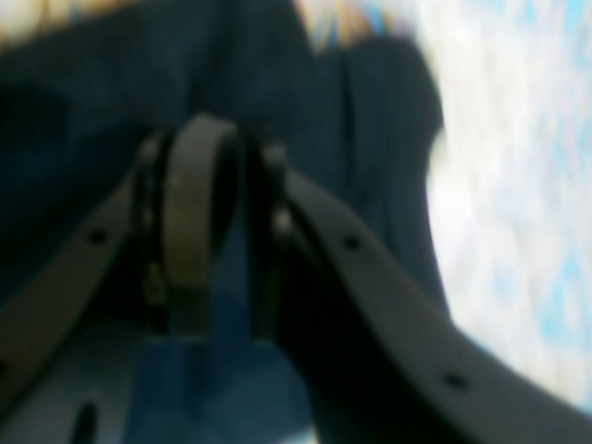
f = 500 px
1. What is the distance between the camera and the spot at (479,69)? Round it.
About 25 cm
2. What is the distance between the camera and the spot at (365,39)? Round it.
About 21 cm
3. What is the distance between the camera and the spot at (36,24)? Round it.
About 14 cm
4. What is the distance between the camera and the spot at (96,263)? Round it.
About 7 cm
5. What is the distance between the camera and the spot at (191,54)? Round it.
About 16 cm
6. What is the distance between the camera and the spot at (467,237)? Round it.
About 29 cm
